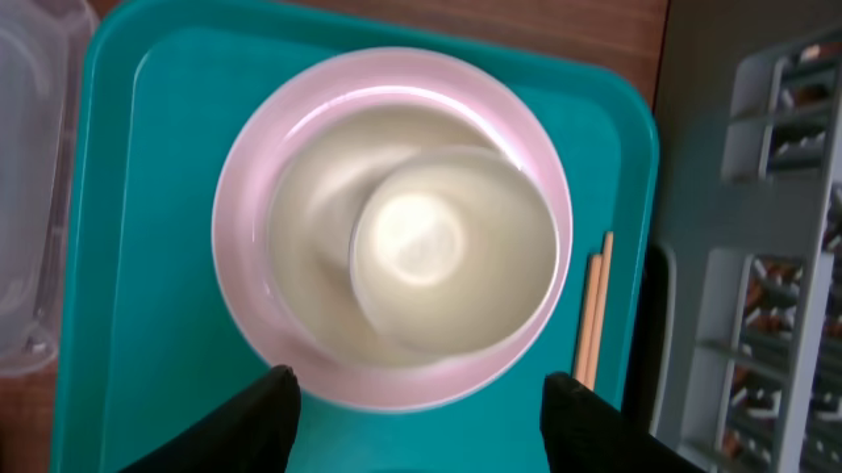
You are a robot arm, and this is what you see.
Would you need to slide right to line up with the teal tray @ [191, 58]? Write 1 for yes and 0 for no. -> 0
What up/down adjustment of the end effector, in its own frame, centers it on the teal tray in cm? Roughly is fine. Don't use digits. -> up: six centimetres
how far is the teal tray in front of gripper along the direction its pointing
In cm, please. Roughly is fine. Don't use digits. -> sixteen centimetres
